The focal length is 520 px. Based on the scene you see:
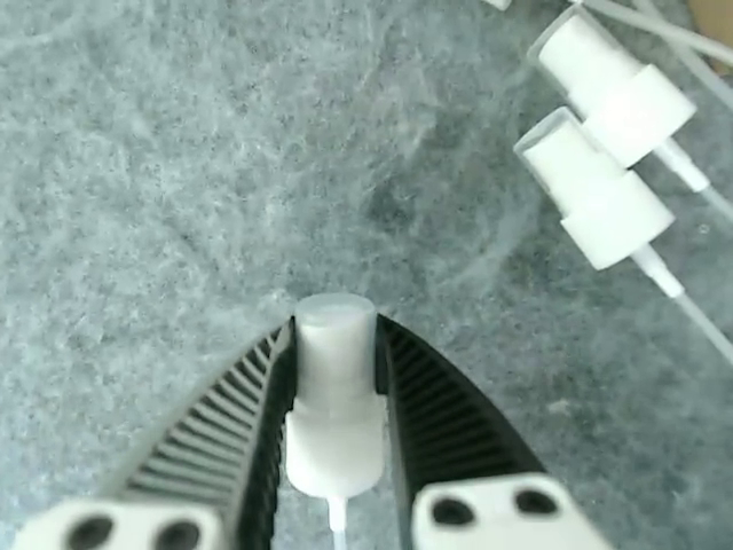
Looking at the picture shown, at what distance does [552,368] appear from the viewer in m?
0.166

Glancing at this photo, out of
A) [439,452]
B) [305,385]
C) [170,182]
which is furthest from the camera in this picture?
[170,182]

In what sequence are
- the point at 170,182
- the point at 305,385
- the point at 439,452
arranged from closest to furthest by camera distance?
the point at 439,452 < the point at 305,385 < the point at 170,182

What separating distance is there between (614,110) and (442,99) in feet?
0.171

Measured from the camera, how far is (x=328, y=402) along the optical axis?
13.3cm

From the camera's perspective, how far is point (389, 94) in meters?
0.172

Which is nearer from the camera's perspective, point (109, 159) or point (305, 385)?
point (305, 385)

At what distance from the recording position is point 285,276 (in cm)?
17.9

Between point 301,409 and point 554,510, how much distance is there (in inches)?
2.93

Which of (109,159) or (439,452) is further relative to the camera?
(109,159)

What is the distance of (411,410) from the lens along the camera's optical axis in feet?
0.340

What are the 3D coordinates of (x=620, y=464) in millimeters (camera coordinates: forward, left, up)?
(166, -81, -59)

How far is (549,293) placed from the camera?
16.4cm

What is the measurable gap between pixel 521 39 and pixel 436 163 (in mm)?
46

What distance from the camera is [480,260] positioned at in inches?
6.64

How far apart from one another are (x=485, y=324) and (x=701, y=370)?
67mm

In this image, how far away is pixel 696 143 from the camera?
153mm

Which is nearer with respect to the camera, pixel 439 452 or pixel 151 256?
pixel 439 452

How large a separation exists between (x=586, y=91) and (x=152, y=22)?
5.82 inches

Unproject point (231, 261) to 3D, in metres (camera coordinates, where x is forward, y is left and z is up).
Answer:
(0.181, 0.047, 0.006)

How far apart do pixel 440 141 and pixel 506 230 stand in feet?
0.120

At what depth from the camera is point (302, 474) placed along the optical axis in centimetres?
13.8

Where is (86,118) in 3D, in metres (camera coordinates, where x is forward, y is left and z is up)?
(0.188, 0.102, 0.058)
